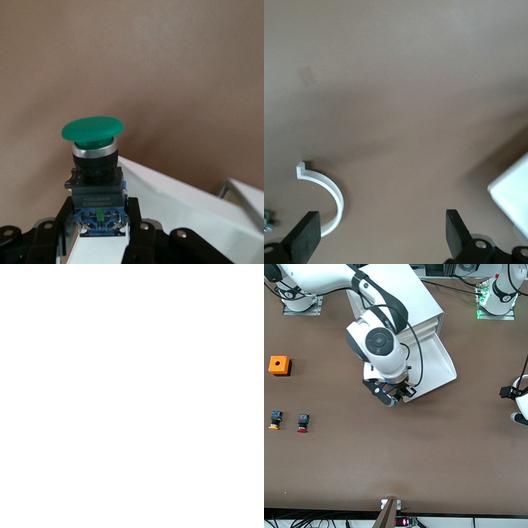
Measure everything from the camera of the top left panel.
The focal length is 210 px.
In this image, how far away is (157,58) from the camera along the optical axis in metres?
0.33

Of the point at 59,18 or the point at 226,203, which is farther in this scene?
the point at 59,18

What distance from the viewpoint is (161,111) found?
1.138 ft

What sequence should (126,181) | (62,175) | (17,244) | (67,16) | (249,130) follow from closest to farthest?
(17,244), (126,181), (67,16), (249,130), (62,175)

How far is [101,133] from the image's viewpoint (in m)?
0.12

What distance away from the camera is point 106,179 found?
13.5cm

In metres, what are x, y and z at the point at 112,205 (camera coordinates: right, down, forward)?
(-0.012, 0.047, 0.136)

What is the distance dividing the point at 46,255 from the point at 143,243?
0.145 feet

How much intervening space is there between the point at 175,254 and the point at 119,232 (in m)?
0.05

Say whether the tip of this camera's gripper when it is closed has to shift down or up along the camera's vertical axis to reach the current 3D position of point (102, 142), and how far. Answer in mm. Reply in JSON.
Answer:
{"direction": "up", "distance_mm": 54}

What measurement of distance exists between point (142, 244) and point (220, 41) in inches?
12.22

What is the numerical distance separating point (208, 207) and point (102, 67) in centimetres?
24.7

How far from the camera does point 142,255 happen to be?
8.9 cm

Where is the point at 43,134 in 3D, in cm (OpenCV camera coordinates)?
(-15.7, 0.5, 36.6)

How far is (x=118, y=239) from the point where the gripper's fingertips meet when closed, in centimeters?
19.7

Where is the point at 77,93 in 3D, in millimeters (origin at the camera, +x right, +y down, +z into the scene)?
(-89, -64, 345)

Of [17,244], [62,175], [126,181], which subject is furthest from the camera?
[62,175]

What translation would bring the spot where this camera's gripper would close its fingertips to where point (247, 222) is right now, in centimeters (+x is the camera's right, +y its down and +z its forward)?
(16.5, 5.1, 10.8)

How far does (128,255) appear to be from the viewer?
3.48 inches

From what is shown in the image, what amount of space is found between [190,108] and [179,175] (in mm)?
117

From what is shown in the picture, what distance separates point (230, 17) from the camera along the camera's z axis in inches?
12.18

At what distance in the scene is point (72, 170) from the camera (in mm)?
150

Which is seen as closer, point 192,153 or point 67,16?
point 67,16

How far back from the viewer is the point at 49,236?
10.6 centimetres

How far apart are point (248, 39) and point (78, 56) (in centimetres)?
25.3

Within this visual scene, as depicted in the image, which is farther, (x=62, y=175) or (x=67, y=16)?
(x=62, y=175)

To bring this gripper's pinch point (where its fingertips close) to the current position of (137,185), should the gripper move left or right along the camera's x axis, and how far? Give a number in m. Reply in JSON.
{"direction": "right", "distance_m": 0.029}
